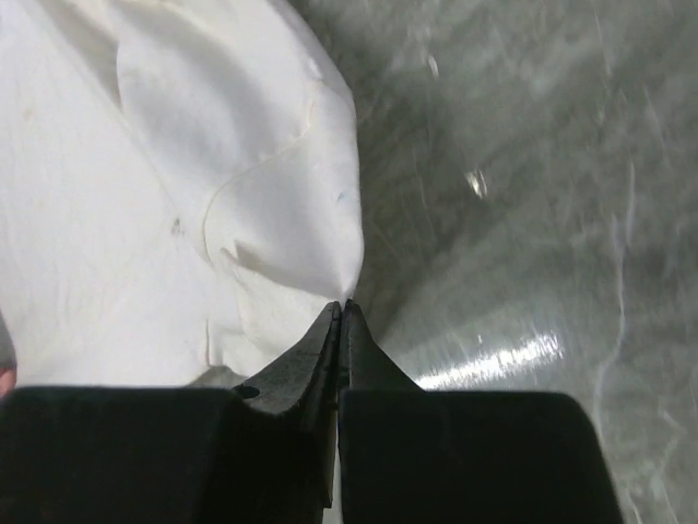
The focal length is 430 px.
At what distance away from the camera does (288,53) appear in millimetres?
236

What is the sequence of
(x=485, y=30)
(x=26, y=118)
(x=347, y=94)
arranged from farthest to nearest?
(x=26, y=118)
(x=347, y=94)
(x=485, y=30)

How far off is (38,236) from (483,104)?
494mm

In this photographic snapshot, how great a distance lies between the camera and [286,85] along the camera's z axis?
0.245 metres

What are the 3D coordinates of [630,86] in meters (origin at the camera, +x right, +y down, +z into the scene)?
(0.112, -0.069, 0.166)

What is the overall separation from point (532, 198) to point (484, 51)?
0.070 m

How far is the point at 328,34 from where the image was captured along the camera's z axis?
0.236 m

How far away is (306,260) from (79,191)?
303 millimetres

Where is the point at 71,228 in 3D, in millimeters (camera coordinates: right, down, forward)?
(-278, -34, 432)

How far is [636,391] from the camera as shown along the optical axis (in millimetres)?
182

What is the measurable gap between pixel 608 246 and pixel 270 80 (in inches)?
7.87

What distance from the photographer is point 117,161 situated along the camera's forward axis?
1.202 ft

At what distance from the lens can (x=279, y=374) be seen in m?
0.087

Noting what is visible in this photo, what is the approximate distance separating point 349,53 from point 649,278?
18.2 centimetres

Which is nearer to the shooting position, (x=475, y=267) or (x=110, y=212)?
(x=475, y=267)

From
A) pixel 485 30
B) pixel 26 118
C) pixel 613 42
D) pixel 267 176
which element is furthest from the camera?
pixel 26 118

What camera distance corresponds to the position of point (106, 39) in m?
0.339

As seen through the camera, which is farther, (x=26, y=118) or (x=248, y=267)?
(x=26, y=118)

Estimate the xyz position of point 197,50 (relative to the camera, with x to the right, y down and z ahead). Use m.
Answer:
(-0.099, -0.138, 0.280)

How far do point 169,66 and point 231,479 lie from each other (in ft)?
1.037

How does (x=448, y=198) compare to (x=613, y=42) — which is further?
(x=448, y=198)

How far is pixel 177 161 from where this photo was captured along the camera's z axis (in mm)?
293

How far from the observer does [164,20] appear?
29.2 centimetres
